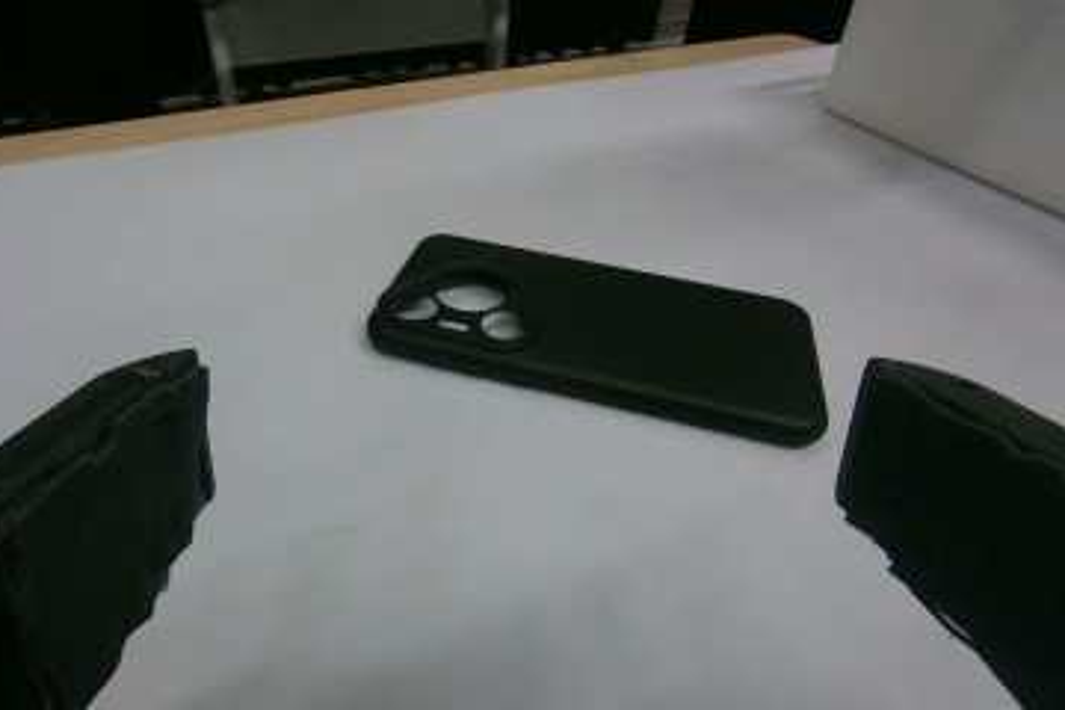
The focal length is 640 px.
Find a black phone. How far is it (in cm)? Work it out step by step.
Location: (599, 335)
Opposite edges: (391, 283), (821, 381)
Size in pixels = √((821 - 391)² + (381 - 283)²) = 441 px
Physical size ≈ 16.1 cm
Distance = focal length × physical size / size in pixels = 640 × 16.1 / 441 = 23.4 cm
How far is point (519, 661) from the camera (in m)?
0.158
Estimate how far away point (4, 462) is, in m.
0.061
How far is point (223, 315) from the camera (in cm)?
25.6
